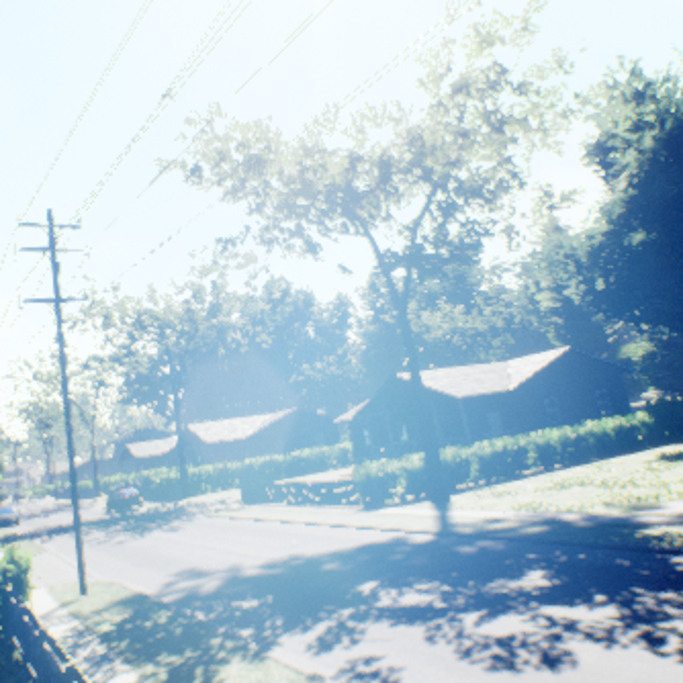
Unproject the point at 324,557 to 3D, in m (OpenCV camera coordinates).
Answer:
(-0.70, 6.33, 20.10)

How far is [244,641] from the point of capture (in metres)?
12.3

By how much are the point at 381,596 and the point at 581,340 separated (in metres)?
68.6

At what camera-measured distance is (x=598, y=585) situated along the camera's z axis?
44.2 ft

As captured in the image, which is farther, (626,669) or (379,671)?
(379,671)

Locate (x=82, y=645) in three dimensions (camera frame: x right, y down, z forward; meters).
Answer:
(-5.43, 6.23, 13.41)

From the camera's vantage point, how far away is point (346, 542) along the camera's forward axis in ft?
72.6

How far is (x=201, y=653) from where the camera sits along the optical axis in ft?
39.0

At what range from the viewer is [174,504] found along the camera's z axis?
49655mm

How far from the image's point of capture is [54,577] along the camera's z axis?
22.9 meters

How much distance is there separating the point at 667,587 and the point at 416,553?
23.9ft

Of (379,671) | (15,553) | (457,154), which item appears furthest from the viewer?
(457,154)

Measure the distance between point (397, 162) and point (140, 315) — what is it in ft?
116

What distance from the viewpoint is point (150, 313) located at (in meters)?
63.0

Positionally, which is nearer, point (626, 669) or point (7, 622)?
point (626, 669)

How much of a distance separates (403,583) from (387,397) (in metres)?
31.8

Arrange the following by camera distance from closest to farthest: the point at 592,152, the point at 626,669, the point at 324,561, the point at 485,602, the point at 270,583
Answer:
the point at 626,669
the point at 485,602
the point at 270,583
the point at 324,561
the point at 592,152

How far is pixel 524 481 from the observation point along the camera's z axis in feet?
106

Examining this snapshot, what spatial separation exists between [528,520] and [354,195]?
741 inches

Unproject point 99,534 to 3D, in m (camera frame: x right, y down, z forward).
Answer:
(-13.79, 10.74, 36.05)

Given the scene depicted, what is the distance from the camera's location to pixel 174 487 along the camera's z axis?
53067mm

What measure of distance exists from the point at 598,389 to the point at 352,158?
27.1 meters

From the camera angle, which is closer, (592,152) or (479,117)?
(479,117)
